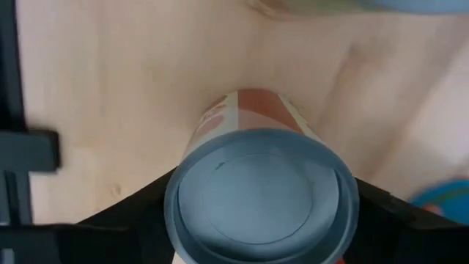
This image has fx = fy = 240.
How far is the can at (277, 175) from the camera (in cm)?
7.2
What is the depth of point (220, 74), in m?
0.112
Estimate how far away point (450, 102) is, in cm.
11.6
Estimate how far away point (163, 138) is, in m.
0.126
